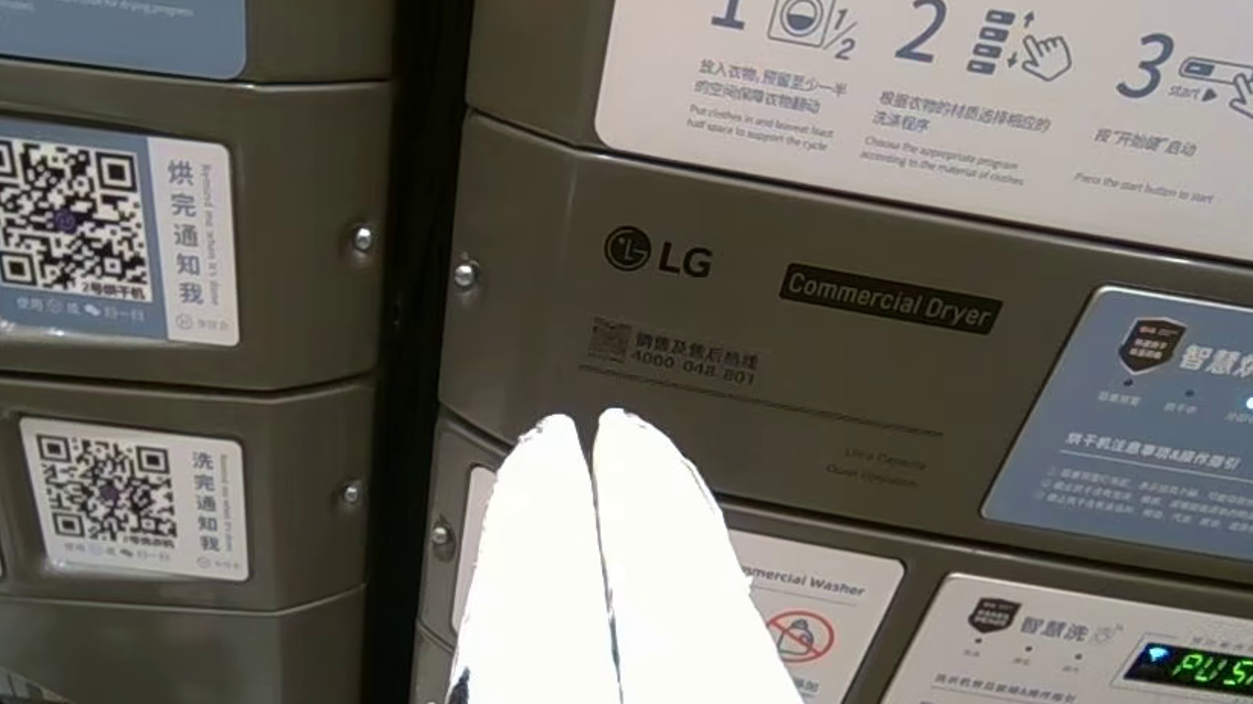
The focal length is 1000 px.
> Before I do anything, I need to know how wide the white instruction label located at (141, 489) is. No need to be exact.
Somewhere near 4 inches.
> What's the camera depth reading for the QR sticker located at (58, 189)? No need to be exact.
Around 15 inches.
